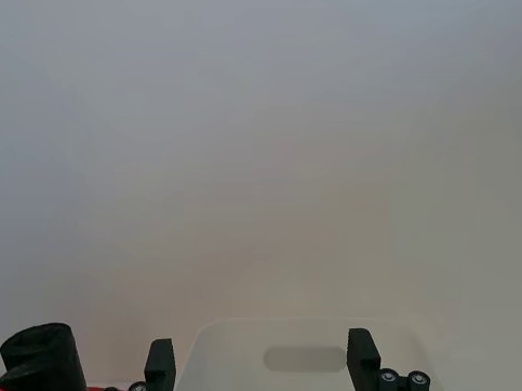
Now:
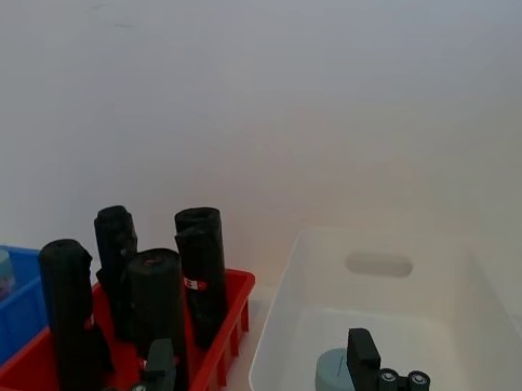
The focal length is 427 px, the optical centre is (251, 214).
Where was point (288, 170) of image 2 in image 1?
[180, 245]
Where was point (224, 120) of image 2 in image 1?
[91, 189]
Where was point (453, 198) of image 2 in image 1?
[384, 265]
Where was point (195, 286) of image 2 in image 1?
out of view
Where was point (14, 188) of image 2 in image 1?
out of view
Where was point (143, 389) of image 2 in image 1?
on the gripper
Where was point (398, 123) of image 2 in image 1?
[308, 180]
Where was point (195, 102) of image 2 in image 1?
[51, 168]
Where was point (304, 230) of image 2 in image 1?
[204, 326]
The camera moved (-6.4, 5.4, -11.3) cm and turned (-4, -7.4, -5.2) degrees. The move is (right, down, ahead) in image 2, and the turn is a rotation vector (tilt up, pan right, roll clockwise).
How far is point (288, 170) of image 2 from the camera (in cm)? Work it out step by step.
In image 1: (180, 245)
Lens distortion: small
Corrected for the turn = (180, 245) rotated by (4, 7.4, 5.2) degrees = (235, 211)
Parallax in x = 235 - 288 = -53 px
Pixels from centre = 235 - 251 = -16 px
Depth = (focal length · move right - pixels from centre · move ahead) / parallax = (427 · (-6.4) - (-16) · (-11.3)) / (-53) = (-2732.8 - 180.8) / (-53) = -2913.6 / (-53) = 55.0 cm
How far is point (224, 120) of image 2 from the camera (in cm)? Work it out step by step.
In image 1: (91, 189)
Lens distortion: small
Corrected for the turn = (91, 189) rotated by (4, 7.4, 5.2) degrees = (154, 149)
Parallax in x = 154 - 224 = -70 px
Pixels from centre = 154 - 251 = -97 px
Depth = (focal length · move right - pixels from centre · move ahead) / parallax = (427 · (-6.4) - (-97) · (-11.3)) / (-70) = (-2732.8 - 1096.1) / (-70) = -3828.9 / (-70) = 54.7 cm
